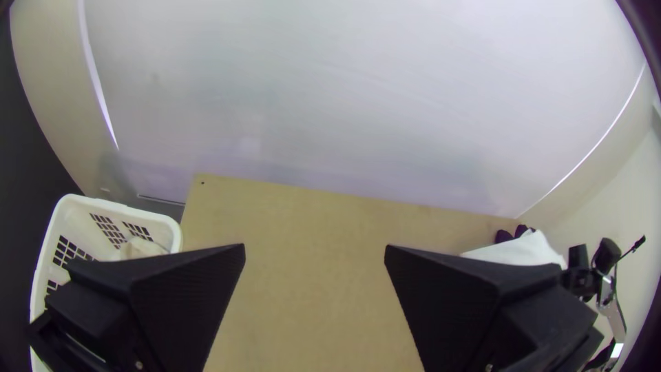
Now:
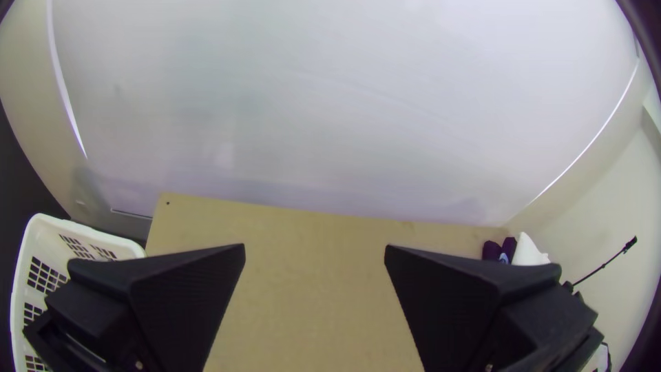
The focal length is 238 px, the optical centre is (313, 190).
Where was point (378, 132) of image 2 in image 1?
[397, 121]
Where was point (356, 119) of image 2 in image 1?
[377, 109]
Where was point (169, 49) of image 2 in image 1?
[205, 42]
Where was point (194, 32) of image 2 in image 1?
[230, 28]
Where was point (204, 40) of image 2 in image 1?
[239, 35]
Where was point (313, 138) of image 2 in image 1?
[338, 125]
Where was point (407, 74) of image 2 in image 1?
[422, 68]
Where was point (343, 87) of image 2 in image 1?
[366, 80]
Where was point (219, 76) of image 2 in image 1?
[253, 67]
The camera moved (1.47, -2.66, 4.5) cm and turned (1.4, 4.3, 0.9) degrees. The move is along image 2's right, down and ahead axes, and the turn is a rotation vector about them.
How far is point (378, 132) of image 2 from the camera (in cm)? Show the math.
Same point in image 1: (397, 121)
Lens distortion: small
Without the rotation = (397, 121) rotated by (-1.4, -4.3, -0.9) degrees = (376, 128)
Parallax in y = 128 - 132 = -4 px, too small to triangulate
Depth by eye: about 49.9 cm
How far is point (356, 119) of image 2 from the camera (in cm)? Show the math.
Same point in image 1: (377, 109)
Lens distortion: small
Without the rotation = (377, 109) rotated by (-1.4, -4.3, -0.9) degrees = (357, 116)
Parallax in y = 116 - 119 = -3 px, too small to triangulate
Depth by eye: about 47.1 cm
